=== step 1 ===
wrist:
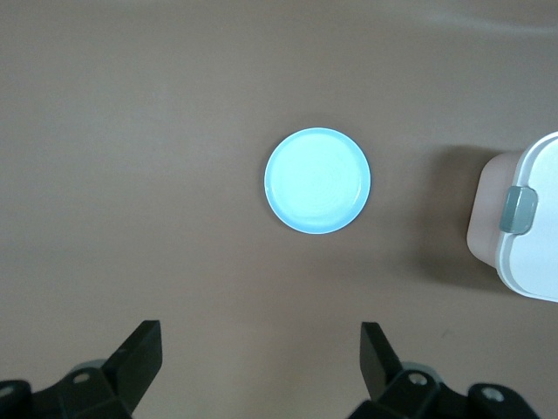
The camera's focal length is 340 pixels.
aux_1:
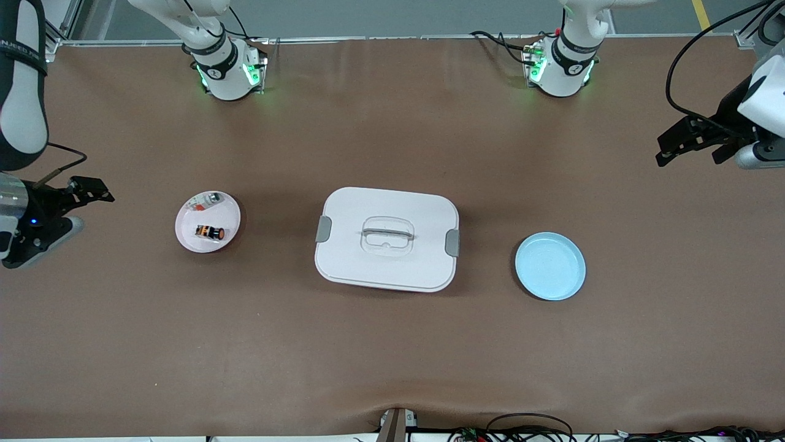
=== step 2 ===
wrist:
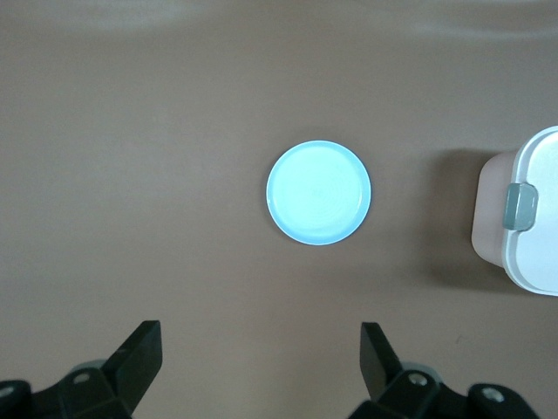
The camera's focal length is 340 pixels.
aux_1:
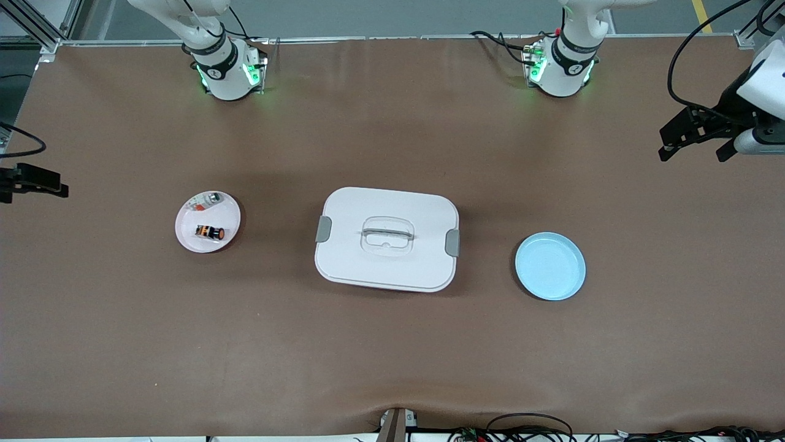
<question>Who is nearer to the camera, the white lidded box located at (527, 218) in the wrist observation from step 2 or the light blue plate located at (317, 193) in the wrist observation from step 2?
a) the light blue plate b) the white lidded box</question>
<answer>b</answer>
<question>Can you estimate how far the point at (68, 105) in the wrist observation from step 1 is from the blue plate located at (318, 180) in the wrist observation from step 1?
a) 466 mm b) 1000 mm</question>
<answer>a</answer>
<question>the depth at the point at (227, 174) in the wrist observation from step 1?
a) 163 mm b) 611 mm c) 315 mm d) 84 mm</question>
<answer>b</answer>
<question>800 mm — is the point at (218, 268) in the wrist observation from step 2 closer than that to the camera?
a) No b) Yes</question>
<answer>b</answer>
